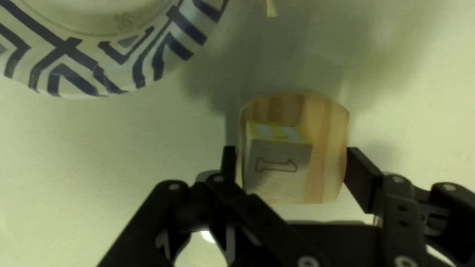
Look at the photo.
### How wide must the gripper open to fit around the white block located at (276, 167), in m?
roughly 0.031 meters

### Looking at this photo, is the white block located at (276, 167) or the striped wooden plaque located at (326, 148) farther from where the picture was taken?
the striped wooden plaque

### Find the distance between the white block located at (276, 167) and the striped wooden plaque located at (326, 148). I need it in m.
roughly 0.042 meters

